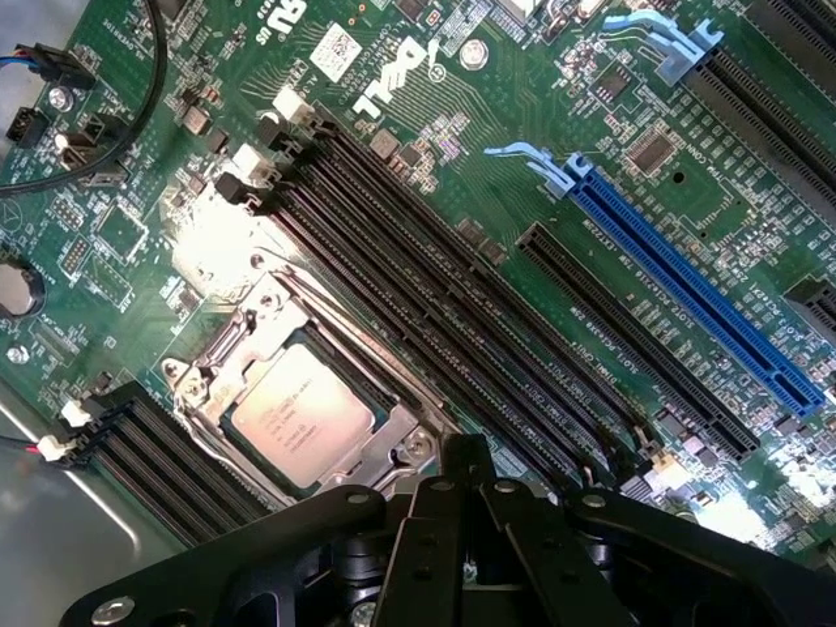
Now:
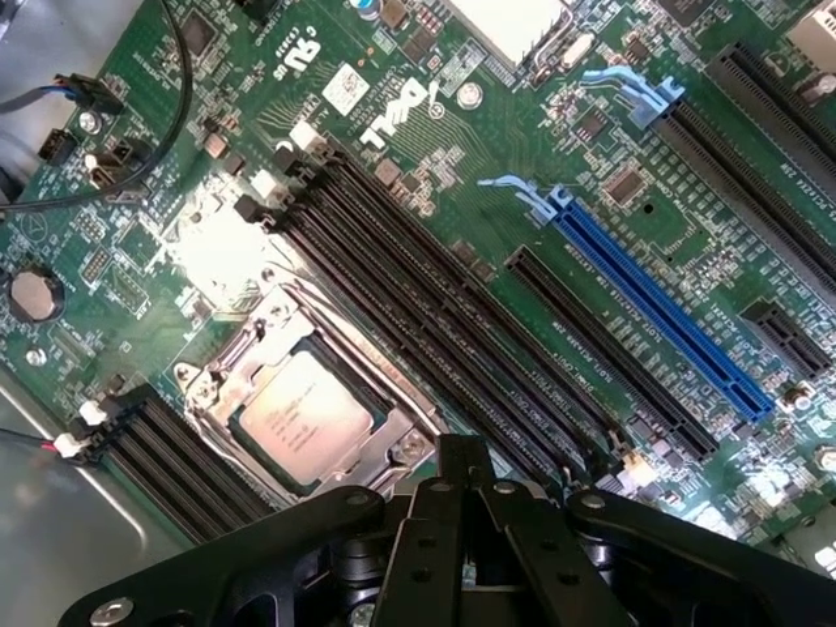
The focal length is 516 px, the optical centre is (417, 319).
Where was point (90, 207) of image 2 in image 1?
[66, 192]
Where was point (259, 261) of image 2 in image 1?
[247, 247]
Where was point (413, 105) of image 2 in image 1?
[411, 67]
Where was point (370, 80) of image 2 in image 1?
[362, 41]
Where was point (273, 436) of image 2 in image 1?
[268, 436]
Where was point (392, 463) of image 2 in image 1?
[396, 463]
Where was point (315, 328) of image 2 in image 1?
[309, 318]
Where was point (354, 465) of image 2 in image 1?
[355, 466]
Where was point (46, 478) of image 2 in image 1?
[32, 483]
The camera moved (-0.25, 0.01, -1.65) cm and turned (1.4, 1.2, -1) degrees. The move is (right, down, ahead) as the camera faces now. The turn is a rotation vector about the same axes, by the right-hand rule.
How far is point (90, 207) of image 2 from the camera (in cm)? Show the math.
In image 1: (66, 192)
Lens distortion: small
Corrected for the turn = (66, 192) rotated by (-1.4, -1.2, 1) degrees = (54, 197)
Disparity in x = 54 − 90 = -36 px
Pixels from centre = 54 − 417 = -363 px
Depth = (focal length × move right − pixels from centre × move ahead) ÷ disparity = (516 × (-0.25) − (-363) × (-1.65)) ÷ (-36) = (-129 − 598.95) ÷ (-36) = -727.95 ÷ (-36) = 20.2 cm
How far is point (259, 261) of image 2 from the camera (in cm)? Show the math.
In image 1: (247, 247)
Lens distortion: small
Corrected for the turn = (247, 247) rotated by (-1.4, -1.2, 1) degrees = (237, 256)
Disparity in x = 237 − 259 = -22 px
Pixels from centre = 237 − 417 = -180 px
Depth = (focal length × move right − pixels from centre × move ahead) ÷ disparity = (516 × (-0.25) − (-180) × (-1.65)) ÷ (-22) = (-129 − 297) ÷ (-22) = -426 ÷ (-22) = 19.4 cm
